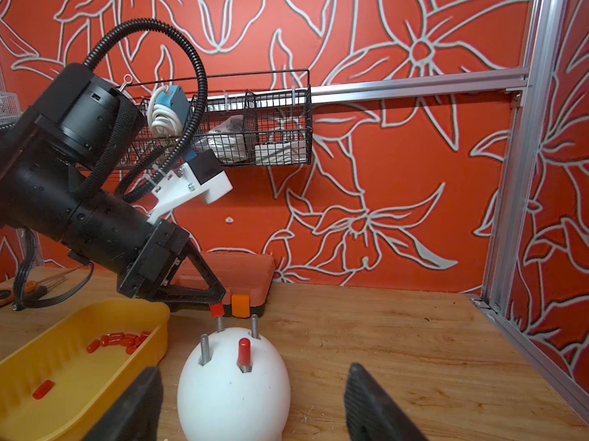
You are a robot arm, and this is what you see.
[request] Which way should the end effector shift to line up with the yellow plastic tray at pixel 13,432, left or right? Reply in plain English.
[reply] Looks like left.
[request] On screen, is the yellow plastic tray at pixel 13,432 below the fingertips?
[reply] Yes.
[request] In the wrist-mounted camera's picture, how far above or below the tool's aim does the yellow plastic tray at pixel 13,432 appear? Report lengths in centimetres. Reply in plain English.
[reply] Roughly 27.0 cm down.
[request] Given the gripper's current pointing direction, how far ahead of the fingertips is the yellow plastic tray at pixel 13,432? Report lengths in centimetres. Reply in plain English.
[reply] Approximately 12.5 cm.
